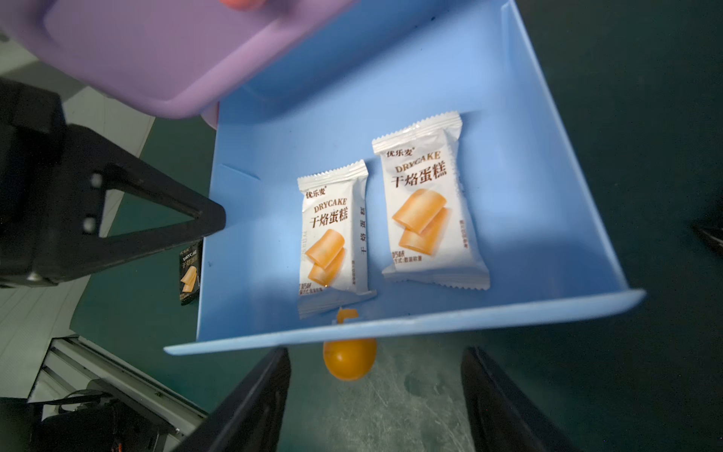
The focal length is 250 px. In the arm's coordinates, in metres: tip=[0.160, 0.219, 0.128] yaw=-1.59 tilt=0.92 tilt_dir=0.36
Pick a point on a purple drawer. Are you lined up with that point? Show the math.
Purple drawer: at (156, 58)
Spot straight below the gripper: (437, 350)
Offset right in the picture ≈ -0.086 m
Offset up in the picture ≈ 0.124 m
Picture right, in the arm's axes = (cos(yaw), sin(yaw)) = (cos(-1.59), sin(-1.59)) = (-0.019, -1.000)
Picture up, in the arm's axes = (-sin(yaw), cos(yaw)) = (1.000, -0.019)
Move = offset right × picture right + offset up × picture up = -0.086 × (-0.019, -1.000) + 0.124 × (1.000, -0.019) = (0.126, 0.084) m
Goal = tip + move = (0.160, 0.219) + (0.126, 0.084) = (0.286, 0.303) m
Length of the move = √(0.126² + 0.084²) = 0.151 m
Lined up (within 0.02 m)? 0.151 ≥ 0.02, so no
